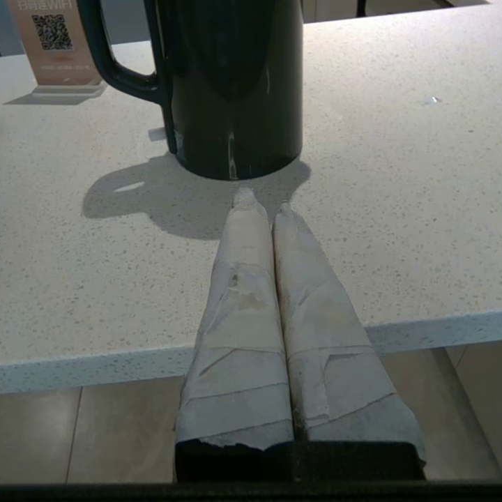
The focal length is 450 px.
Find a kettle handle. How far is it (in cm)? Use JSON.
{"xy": [147, 88], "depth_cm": 41.7}
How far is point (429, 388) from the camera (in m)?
1.118
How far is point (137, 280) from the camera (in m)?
0.358
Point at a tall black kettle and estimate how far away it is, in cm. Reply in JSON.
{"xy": [224, 84], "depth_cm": 37.9}
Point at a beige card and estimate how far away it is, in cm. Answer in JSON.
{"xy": [48, 44], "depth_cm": 57.9}
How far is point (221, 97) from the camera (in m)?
0.387
